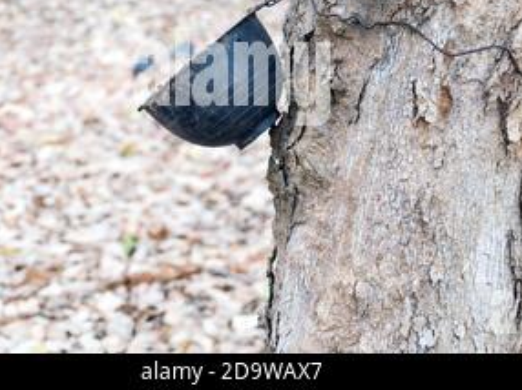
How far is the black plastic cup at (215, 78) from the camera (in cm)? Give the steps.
Opposite edges: (162, 127), (271, 36)
Real size ≈ 30.5 cm
Size in pixels = √((271 − 162)² + (127 − 36)²) = 142 px
Focal length ≈ 870 px
Depth = focal length × real size ÷ size in pixels = 870 × 30.5 ÷ 142 = 186.9 cm
